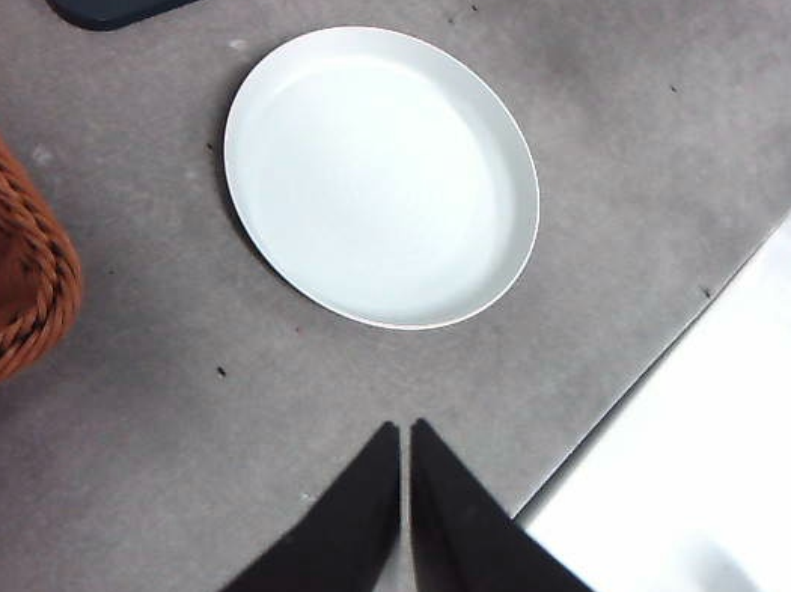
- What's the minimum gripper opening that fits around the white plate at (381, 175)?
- Approximately 18.9 centimetres
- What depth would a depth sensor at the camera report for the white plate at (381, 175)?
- Approximately 39.9 centimetres
